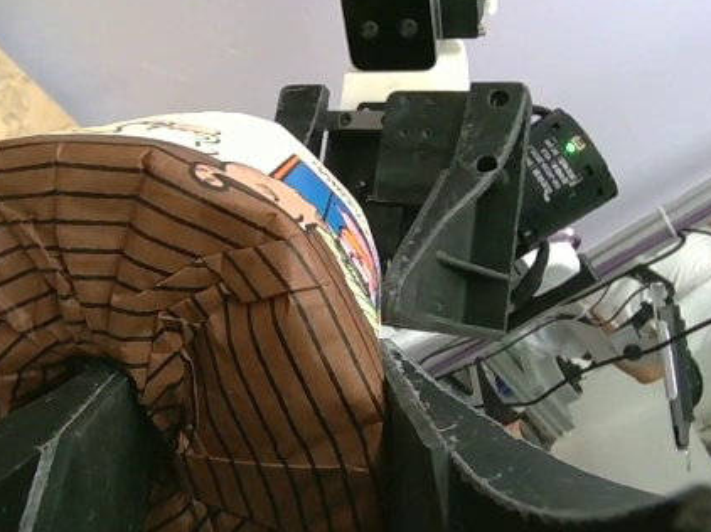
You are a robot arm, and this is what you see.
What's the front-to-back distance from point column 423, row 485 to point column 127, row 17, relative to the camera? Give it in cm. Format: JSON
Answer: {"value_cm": 58.1}
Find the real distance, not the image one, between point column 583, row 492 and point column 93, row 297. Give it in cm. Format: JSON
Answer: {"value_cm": 8.1}
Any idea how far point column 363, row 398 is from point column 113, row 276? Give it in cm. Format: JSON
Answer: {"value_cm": 4.8}
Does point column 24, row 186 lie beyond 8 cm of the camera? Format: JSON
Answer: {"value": true}
